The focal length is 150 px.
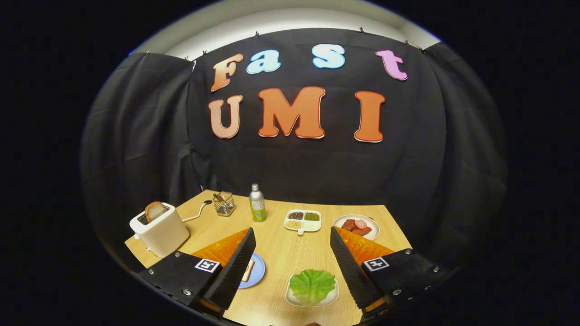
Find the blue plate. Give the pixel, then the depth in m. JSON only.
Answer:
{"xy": [257, 270], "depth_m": 0.334}

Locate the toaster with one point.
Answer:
[159,228]

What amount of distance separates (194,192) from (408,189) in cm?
161.8

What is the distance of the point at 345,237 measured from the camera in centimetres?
11.6

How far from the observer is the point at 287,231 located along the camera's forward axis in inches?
22.20

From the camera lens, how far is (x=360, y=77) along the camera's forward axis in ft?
1.97

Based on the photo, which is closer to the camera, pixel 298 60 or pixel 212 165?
pixel 298 60

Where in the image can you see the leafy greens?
(312, 285)

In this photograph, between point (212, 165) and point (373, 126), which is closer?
point (373, 126)

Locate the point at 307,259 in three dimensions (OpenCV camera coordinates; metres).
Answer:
(0.045, 0.346, 0.406)

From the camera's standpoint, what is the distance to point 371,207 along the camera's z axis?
2.337ft

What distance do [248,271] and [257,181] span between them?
679 millimetres

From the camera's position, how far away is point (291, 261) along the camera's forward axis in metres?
0.40

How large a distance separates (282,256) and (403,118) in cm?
93.7

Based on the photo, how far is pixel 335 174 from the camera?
0.80 m

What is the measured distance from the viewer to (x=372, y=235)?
1.568ft

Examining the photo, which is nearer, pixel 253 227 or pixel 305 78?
pixel 253 227

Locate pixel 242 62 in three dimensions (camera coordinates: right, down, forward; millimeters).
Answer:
(-354, -838, 720)

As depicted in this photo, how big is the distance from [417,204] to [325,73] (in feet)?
3.57

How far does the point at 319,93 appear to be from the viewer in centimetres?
68.1
